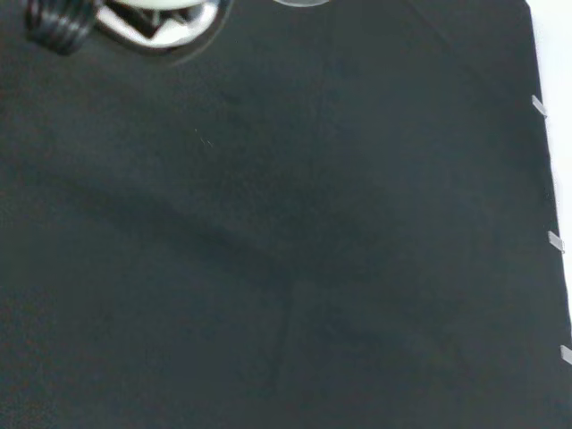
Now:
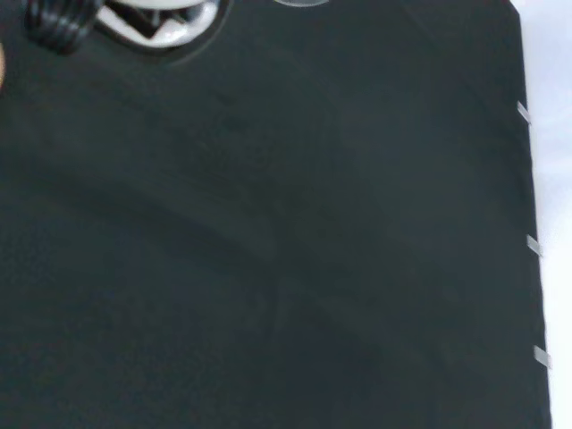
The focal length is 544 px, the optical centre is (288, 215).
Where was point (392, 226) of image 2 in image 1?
[406, 223]
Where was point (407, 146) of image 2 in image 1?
[418, 142]
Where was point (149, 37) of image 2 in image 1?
[150, 38]
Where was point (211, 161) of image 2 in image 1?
[217, 160]
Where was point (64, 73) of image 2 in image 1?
[65, 75]
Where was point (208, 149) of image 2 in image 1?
[214, 148]
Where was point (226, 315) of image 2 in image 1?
[236, 315]
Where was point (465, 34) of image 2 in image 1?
[475, 29]
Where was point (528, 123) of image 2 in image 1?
[544, 117]
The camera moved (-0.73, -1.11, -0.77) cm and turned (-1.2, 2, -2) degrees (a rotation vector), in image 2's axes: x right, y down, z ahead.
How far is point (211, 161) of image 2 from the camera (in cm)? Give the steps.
Match in image 1: (217, 160)
Lens distortion: small
With the camera's turn undone = (217, 160) rotated by (1.2, -2, 2) degrees = (200, 145)
Shift in y = 145 - 161 = -16 px
Pixels from centre = 145 - 215 = -70 px
Depth = (focal length × move down - pixels from centre × move ahead) / shift = (544 × (-1.11) - (-70) × (-0.77)) / (-16) = (-603.84 - 53.9) / (-16) = -657.74 / (-16) = 41.1 cm
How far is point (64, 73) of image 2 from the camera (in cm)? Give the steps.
Match in image 1: (65, 75)
Lens distortion: small
With the camera's turn undone = (65, 75) rotated by (1.2, -2, 2) degrees = (46, 52)
Shift in y = 52 - 73 = -21 px
Pixels from centre = 52 - 215 = -163 px
Depth = (focal length × move down - pixels from centre × move ahead) / shift = (544 × (-1.11) - (-163) × (-0.77)) / (-21) = (-603.84 - 125.51) / (-21) = -729.35 / (-21) = 34.7 cm
